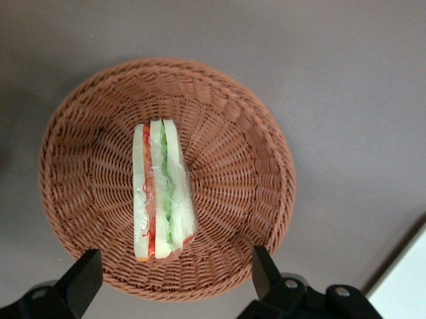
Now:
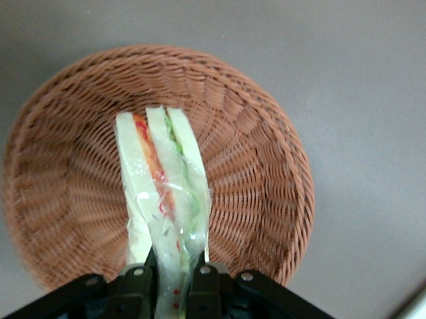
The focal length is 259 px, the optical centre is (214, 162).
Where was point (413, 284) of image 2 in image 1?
[395, 237]
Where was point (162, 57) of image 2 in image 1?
[155, 68]
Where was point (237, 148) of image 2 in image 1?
[227, 135]
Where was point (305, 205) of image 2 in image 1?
[287, 175]
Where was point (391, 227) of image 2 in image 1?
[369, 189]
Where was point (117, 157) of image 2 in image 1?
[128, 153]
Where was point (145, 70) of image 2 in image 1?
[143, 79]
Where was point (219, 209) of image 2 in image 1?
[218, 186]
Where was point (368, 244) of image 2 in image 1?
[351, 206]
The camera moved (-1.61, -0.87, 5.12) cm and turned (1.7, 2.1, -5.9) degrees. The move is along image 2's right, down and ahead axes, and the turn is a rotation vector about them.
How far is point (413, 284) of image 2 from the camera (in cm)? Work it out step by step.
Match in image 1: (395, 237)
Lens distortion: small
With the camera's turn undone = (395, 237) rotated by (-1.7, -2.1, 5.9) degrees = (374, 261)
Parallax in x = 374 - 413 = -39 px
Pixels from centre = 374 - 214 = 160 px
Depth = (focal length * move right - pixels from centre * move ahead) / parallax = (259 * (-1.61) - 160 * 5.12) / (-39) = (-416.99 - 819.2) / (-39) = -1236.19 / (-39) = 31.7 cm
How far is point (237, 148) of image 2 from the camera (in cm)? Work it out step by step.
Match in image 1: (227, 135)
Lens distortion: small
With the camera's turn undone = (227, 135) rotated by (-1.7, -2.1, 5.9) degrees = (220, 144)
Parallax in x = 220 - 237 = -17 px
Pixels from centre = 220 - 214 = 6 px
Depth = (focal length * move right - pixels from centre * move ahead) / parallax = (259 * (-1.61) - 6 * 5.12) / (-17) = (-416.99 - 30.72) / (-17) = -447.71 / (-17) = 26.3 cm
